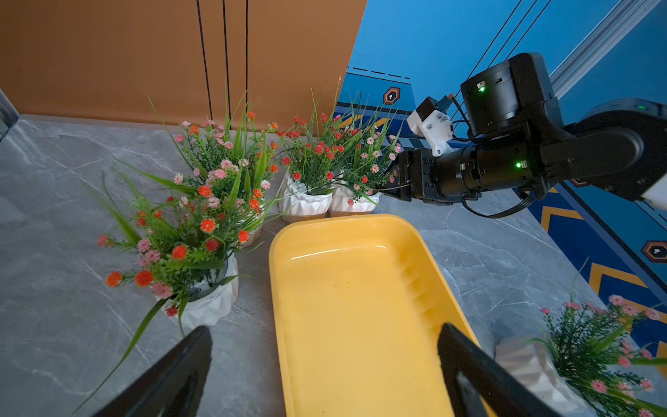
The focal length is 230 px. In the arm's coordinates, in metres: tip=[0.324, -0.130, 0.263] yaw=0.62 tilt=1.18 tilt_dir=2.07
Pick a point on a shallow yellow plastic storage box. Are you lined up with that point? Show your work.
Shallow yellow plastic storage box: pixel (364, 303)
Spot straight below the gripper: (268, 387)
Offset right in the image ≈ 0.131 m
Offset up in the image ≈ 0.102 m
Image right, in the arm's axes = (cos(yaw), sin(yaw)) = (cos(0.62), sin(0.62)) = (0.814, 0.581)
Image up, in the arm's axes = (-sin(yaw), cos(yaw)) = (-0.581, 0.814)
Move = offset right * image right + offset up * image up = 0.131 * (0.814, 0.581) + 0.102 * (-0.581, 0.814) = (0.047, 0.159) m
New position = tip + move = (0.324, -0.130) + (0.047, 0.159) = (0.371, 0.029) m
Length of the move = sqrt(0.047^2 + 0.159^2) = 0.166 m
Lined up (within 0.02 m)? 0.166 >= 0.02, so no
